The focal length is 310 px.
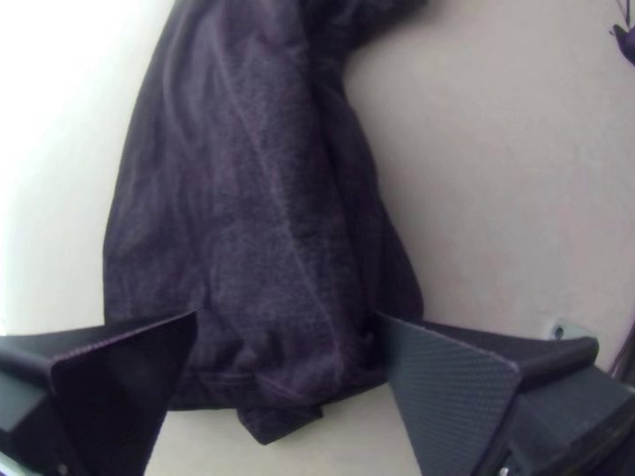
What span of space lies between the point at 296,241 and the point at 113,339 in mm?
75

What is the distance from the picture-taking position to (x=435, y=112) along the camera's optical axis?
174 mm

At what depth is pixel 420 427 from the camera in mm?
75

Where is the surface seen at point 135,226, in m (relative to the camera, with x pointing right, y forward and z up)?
(-0.122, 0.179, 0.009)

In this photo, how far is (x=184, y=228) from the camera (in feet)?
0.56

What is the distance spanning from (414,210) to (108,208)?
0.25 metres

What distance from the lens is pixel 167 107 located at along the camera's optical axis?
0.593 feet

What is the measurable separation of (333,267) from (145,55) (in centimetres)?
27.9

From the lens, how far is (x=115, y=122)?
227 mm

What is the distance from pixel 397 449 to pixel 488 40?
0.996ft

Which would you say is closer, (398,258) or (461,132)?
(398,258)

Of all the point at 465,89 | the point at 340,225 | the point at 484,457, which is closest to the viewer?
the point at 484,457

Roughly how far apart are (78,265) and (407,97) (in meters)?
0.33

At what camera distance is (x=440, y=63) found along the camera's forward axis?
6.81 inches

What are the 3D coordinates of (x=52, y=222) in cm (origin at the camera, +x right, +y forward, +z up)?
(-29.7, 24.7, 2.0)

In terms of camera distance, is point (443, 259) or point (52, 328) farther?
point (52, 328)

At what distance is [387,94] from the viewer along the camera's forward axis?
18.0 centimetres

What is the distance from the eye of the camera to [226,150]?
0.527 feet

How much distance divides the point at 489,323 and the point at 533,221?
0.07 m

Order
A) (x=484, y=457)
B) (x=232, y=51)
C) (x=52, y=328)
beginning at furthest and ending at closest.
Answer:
(x=52, y=328) → (x=232, y=51) → (x=484, y=457)

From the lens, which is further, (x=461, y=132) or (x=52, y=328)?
(x=52, y=328)

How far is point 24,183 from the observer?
26.9cm

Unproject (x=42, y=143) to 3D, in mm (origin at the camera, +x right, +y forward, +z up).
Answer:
(-352, 260, 129)
